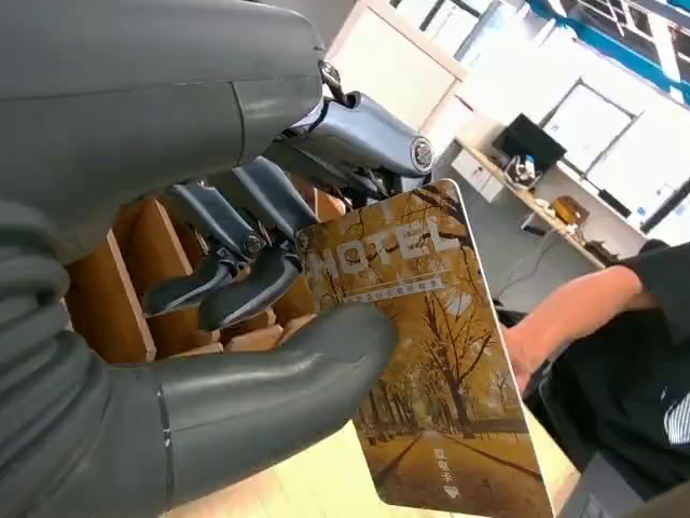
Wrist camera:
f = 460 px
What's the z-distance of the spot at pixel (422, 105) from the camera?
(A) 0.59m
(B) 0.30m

(A)

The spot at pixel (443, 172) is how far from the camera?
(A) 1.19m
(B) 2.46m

(B)

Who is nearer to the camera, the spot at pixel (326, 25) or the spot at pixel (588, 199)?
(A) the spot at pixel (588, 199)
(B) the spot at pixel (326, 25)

(B)

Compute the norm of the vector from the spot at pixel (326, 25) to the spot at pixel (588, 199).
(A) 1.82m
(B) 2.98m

(A)

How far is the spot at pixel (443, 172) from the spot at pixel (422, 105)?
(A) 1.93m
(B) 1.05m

(A)

